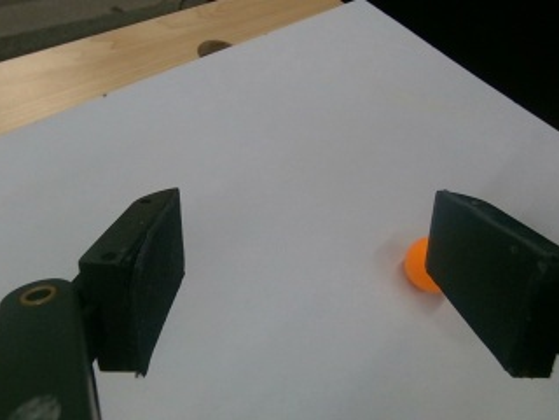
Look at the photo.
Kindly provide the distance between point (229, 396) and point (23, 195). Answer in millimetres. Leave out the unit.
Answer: 189
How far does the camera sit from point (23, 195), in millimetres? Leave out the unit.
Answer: 248
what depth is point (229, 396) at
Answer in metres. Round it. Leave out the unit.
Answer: 0.21
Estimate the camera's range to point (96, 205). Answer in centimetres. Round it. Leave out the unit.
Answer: 26
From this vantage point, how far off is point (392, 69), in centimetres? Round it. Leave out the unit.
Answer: 45
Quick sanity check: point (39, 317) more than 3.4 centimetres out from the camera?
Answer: Yes.
